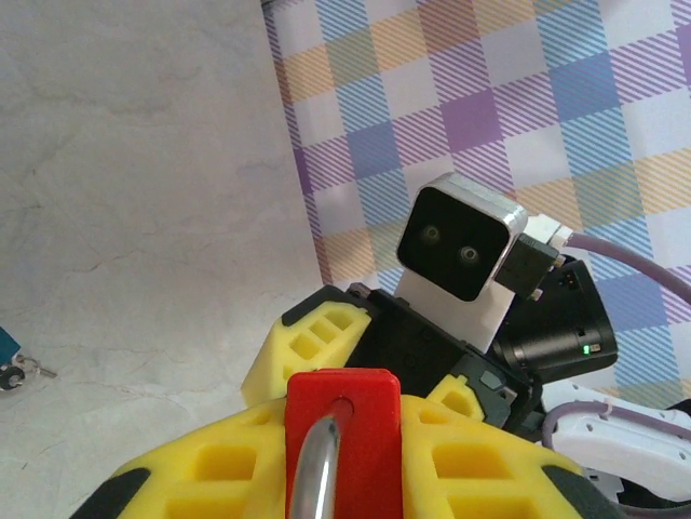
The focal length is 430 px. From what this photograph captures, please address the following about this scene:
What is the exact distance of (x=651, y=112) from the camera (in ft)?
2.114

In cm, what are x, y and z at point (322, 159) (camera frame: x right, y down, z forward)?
(-3.2, -19.3, 80.6)

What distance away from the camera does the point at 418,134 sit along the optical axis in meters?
0.751

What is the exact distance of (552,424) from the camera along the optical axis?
30.7cm

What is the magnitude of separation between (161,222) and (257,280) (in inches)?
6.43

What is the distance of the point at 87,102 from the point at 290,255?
0.348 m

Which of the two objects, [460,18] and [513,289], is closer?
[513,289]

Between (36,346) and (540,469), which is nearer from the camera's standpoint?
(540,469)

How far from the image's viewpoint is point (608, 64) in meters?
0.656

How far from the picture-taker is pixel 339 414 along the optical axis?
0.074 meters

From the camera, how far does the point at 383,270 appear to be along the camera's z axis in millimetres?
787

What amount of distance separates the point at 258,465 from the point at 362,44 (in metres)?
0.822

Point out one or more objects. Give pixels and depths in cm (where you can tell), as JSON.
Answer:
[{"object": "silver shackle", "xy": [316, 465], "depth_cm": 6.1}, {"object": "blue padlock", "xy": [8, 351]}]

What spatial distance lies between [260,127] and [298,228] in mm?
163

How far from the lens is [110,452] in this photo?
0.931ft

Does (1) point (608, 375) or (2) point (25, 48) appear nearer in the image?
(2) point (25, 48)

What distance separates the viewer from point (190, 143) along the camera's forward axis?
17.63 inches

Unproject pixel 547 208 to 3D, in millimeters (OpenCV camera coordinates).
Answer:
(345, -87, 698)
